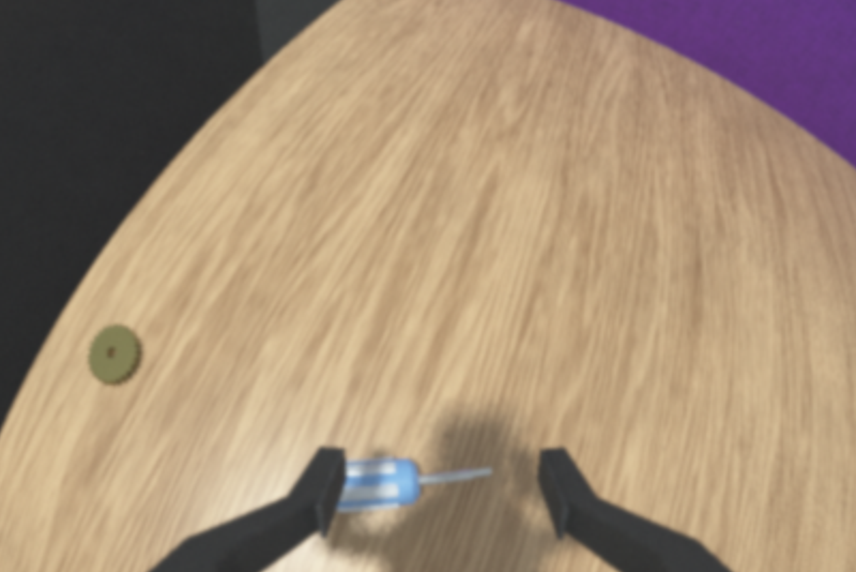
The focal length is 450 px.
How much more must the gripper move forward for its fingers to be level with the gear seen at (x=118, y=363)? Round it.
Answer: About 0.07m.
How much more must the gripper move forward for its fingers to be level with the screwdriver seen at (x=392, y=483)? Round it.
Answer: About 0.05m.
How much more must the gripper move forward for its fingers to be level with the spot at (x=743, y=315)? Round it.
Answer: About 0.16m.
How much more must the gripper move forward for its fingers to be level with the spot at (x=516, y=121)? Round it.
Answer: About 0.24m.
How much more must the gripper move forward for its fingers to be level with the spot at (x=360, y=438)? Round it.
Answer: About 0.08m.
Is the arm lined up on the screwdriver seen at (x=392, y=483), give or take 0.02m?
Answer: Nope.
